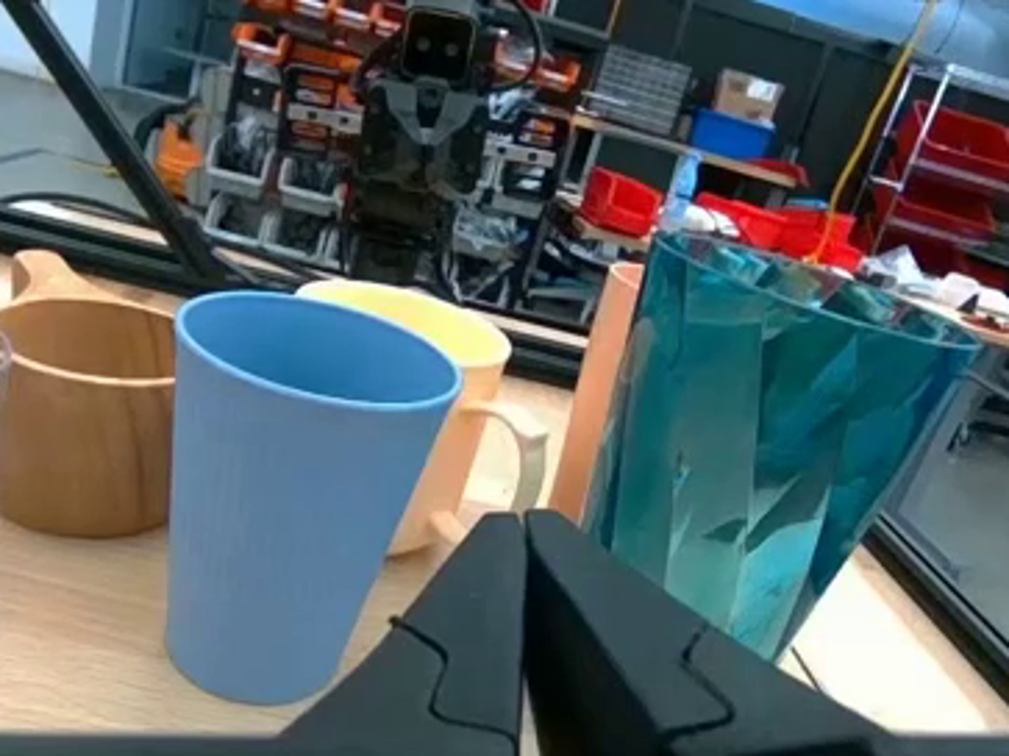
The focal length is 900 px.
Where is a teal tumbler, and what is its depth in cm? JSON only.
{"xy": [788, 376], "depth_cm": 21.7}
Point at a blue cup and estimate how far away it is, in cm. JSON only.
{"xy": [279, 393], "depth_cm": 21.8}
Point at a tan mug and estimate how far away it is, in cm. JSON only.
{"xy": [81, 459], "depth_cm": 30.3}
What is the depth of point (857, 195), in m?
3.84
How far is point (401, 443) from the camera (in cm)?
23.3
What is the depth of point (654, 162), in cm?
363.7
